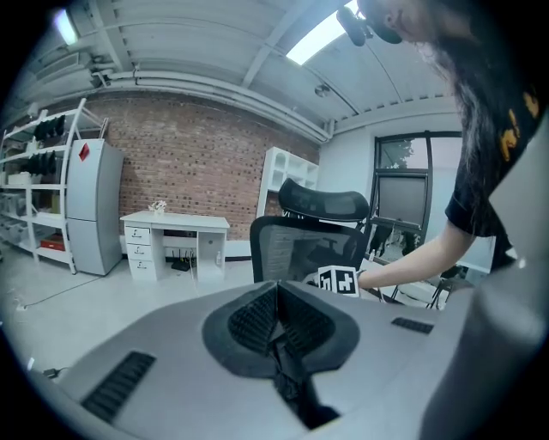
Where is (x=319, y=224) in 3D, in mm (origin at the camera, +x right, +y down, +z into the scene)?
(193, 26, 544)

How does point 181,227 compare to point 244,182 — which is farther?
point 244,182

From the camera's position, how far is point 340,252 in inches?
21.21

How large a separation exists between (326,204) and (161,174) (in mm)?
1982

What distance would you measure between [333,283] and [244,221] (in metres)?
1.945

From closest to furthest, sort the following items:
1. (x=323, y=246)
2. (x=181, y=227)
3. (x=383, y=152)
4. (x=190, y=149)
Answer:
(x=323, y=246) < (x=181, y=227) < (x=190, y=149) < (x=383, y=152)

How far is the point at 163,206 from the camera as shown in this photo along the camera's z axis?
1185 millimetres

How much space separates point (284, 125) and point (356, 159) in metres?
1.384

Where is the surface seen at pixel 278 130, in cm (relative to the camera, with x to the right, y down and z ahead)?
(5.8, -156.6, 202.9)

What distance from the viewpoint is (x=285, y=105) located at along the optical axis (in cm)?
184.2

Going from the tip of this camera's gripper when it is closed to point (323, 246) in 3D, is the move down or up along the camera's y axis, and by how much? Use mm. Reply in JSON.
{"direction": "down", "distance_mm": 66}

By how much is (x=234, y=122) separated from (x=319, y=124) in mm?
1676

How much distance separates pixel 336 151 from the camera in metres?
2.190

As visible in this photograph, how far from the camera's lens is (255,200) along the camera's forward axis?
6.876ft

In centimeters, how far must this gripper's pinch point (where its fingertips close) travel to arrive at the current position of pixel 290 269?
42.9

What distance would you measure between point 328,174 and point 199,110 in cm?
243.7

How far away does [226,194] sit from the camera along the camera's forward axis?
184.7 cm

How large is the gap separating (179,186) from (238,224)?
102.6 cm

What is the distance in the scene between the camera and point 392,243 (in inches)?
63.85

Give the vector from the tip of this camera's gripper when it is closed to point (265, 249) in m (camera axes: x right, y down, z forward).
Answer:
(-0.046, 0.070, 0.396)

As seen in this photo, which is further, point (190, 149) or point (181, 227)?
point (190, 149)

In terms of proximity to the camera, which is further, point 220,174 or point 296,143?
point 296,143

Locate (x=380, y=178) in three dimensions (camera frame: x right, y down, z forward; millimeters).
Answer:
(1776, -682, 1779)

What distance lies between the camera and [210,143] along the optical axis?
157.6 centimetres

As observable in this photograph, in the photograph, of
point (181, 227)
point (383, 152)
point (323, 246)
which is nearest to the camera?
point (323, 246)

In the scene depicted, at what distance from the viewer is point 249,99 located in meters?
1.406

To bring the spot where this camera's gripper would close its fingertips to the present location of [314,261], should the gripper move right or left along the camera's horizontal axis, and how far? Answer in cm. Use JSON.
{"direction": "right", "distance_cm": 16.0}
